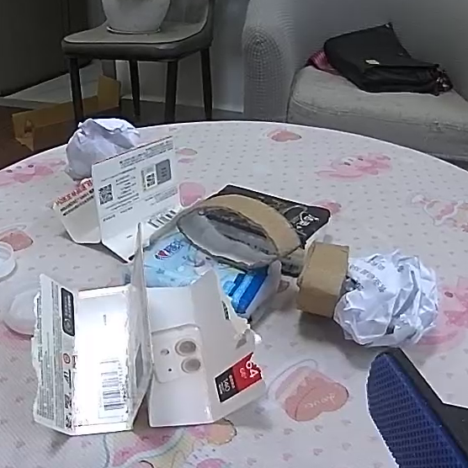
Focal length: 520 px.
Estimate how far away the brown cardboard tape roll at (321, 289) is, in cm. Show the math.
True size ~ 3.6 cm
Edges: (314, 316), (330, 243)
Size in pixels = sqrt((330 - 314)**2 + (316 - 243)**2) = 75 px
Distance = focal length * true size / size in pixels = 520 * 3.6 / 75 = 25.0 cm
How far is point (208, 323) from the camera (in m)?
0.23
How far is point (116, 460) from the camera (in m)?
0.19
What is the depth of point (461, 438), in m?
0.07
